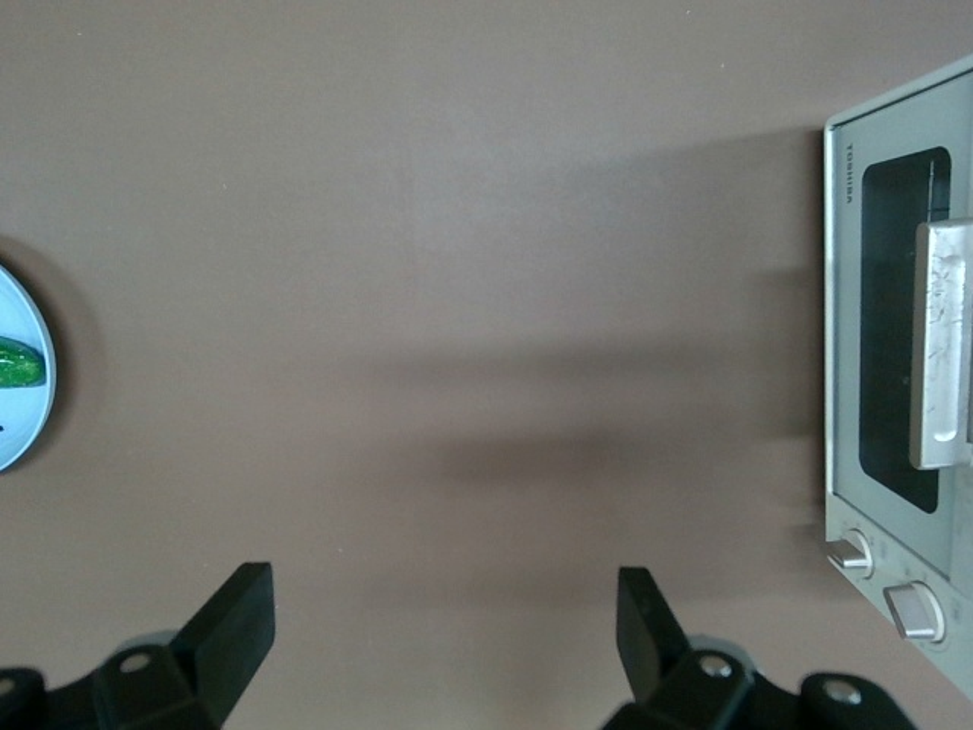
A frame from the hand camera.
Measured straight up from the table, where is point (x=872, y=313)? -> Point (x=872, y=313) is 81 millimeters above the table.
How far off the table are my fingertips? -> To bring its tips level with the table, the hand must descend 356 millimeters.
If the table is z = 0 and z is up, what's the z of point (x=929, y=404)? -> Measured up from the table, point (x=929, y=404) is at 187 millimeters.
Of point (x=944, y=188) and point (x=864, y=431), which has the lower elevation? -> The one that's lower is point (x=864, y=431).
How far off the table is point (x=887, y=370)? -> Measured up from the table, point (x=887, y=370) is at 99 millimeters.
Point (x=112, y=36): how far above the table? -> Relative to the table, the height of point (x=112, y=36) is 0 millimeters.
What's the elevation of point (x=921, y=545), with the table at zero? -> Relative to the table, the height of point (x=921, y=545) is 140 millimeters.
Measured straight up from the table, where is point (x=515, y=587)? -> Point (x=515, y=587) is 0 millimeters above the table.
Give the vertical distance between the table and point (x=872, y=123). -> Point (x=872, y=123) is 74 millimeters above the table.
